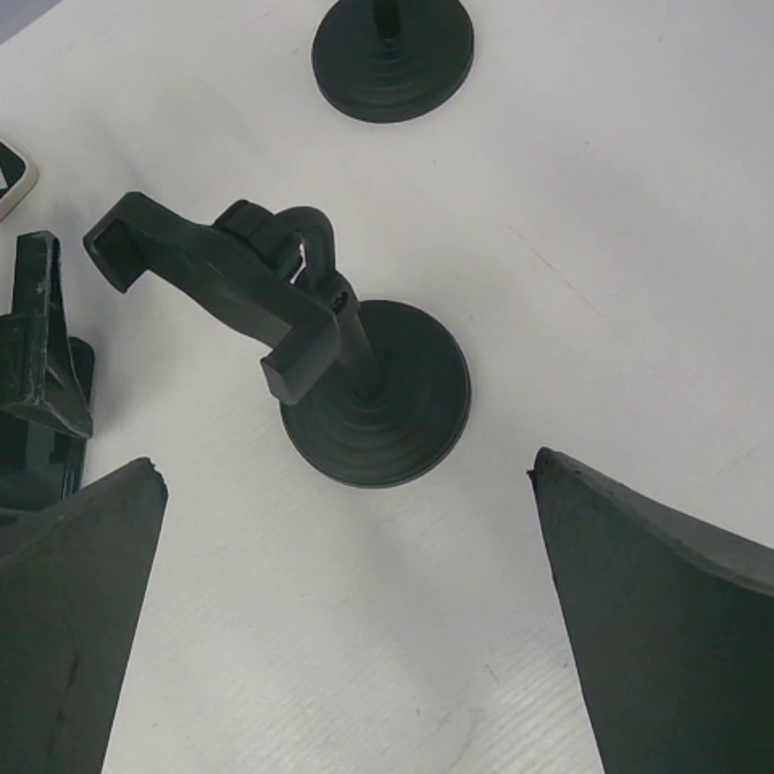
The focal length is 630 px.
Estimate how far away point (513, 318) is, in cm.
37.6
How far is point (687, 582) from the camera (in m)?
0.082
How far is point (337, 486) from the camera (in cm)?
36.6
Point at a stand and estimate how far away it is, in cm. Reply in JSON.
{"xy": [392, 60], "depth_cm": 42.0}
